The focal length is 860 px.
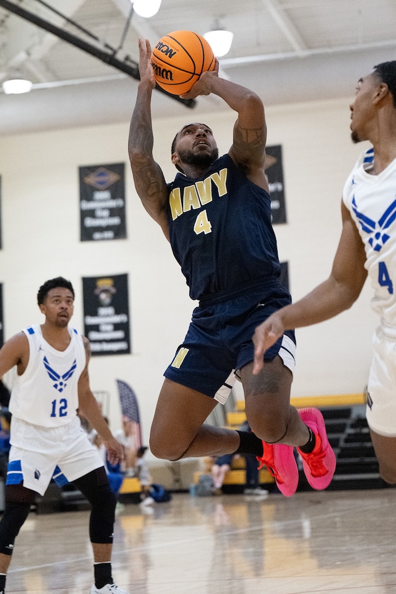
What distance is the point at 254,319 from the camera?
423 centimetres

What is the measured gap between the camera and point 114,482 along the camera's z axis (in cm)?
1297

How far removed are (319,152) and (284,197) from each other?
1.11 m

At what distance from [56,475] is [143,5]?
766 cm

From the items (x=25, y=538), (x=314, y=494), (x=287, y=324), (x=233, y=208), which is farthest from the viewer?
(x=314, y=494)

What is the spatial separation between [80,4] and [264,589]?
10.3 meters

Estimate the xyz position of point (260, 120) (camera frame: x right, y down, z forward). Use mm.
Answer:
(315, -887, 4347)

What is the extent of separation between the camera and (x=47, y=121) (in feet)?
53.4

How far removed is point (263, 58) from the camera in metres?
15.4

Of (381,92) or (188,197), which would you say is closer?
(381,92)

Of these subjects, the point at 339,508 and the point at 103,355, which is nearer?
the point at 339,508

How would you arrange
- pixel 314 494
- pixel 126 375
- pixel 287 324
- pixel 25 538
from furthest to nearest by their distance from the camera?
pixel 126 375 → pixel 314 494 → pixel 25 538 → pixel 287 324

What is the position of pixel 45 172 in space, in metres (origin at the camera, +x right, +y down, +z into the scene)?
(-3.26, -2.65, 18.40)

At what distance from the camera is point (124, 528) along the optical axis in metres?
10.7

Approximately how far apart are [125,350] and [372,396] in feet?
47.6

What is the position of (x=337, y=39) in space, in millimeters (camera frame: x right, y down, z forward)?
(2564, -4744, 15945)

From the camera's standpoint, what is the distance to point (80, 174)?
59.4 ft

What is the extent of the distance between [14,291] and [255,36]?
725 cm

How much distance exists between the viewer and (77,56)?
54.6 feet

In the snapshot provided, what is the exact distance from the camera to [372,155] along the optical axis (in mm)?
3276

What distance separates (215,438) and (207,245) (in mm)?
1058

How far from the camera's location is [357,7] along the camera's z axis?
1477 centimetres

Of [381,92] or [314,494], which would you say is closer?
[381,92]
